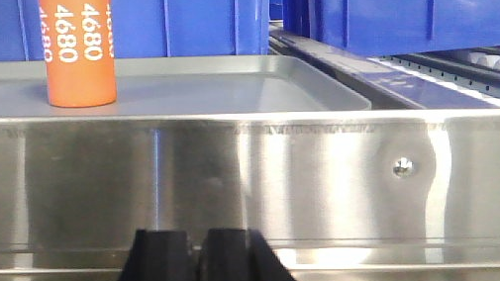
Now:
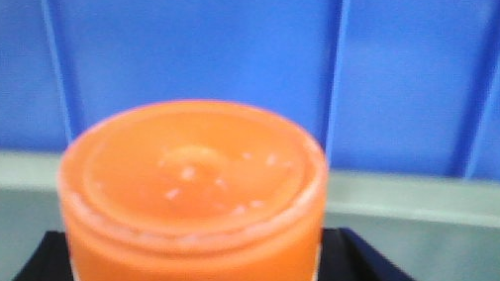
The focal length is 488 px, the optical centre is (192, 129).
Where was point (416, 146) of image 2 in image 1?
[213, 43]
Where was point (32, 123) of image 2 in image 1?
[2, 46]
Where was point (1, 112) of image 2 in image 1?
out of view
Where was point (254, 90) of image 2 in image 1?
[128, 17]
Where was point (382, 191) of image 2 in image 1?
[198, 66]
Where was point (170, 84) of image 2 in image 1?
hidden
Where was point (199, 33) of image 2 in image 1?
out of view
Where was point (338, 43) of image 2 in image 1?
out of view
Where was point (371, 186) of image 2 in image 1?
[192, 64]
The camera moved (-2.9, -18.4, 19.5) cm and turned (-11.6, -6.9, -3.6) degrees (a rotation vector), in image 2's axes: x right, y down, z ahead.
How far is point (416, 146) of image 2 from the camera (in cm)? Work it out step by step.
Same point in image 1: (213, 43)
Lens distortion: small
Without the rotation = (213, 43) rotated by (11.6, 6.9, 3.6) degrees = (285, -63)
Parallax in y = -63 - 146 = -209 px
Pixels from centre = -63 - 129 = -192 px
Depth = (focal length × move down - pixels from centre × move ahead) / parallax = (488 × (-18.4) - (-192) × 19.5) / (-209) = (-8979.2 - (-3744)) / (-209) = -5235.2 / (-209) = 25.0 cm
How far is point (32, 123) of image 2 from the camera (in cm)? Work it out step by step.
Same point in image 1: (2, 46)
Lens distortion: small
Without the rotation = (2, 46) rotated by (11.6, 6.9, 3.6) degrees = (67, -66)
Parallax in y = -66 - 123 = -189 px
Pixels from centre = -66 - 129 = -195 px
Depth = (focal length × move down - pixels from centre × move ahead) / parallax = (488 × (-18.4) - (-195) × 19.5) / (-189) = (-8979.2 - (-3802.5)) / (-189) = -5176.7 / (-189) = 27.4 cm
